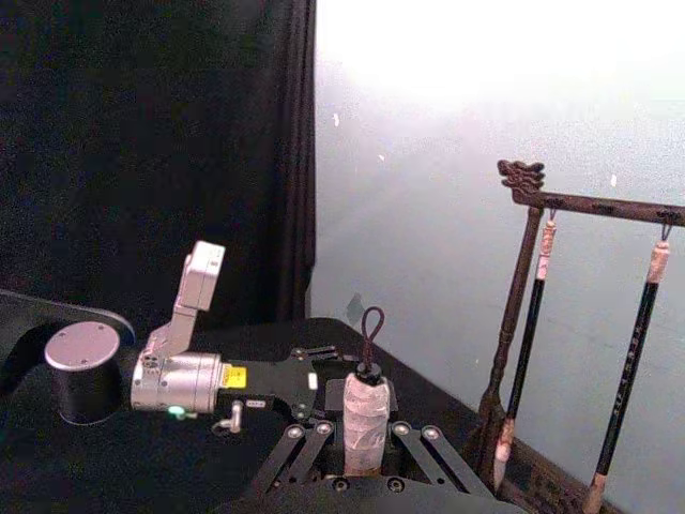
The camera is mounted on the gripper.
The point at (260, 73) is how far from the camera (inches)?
37.1 inches
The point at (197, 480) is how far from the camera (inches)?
18.9 inches
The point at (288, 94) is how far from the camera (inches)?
39.0 inches
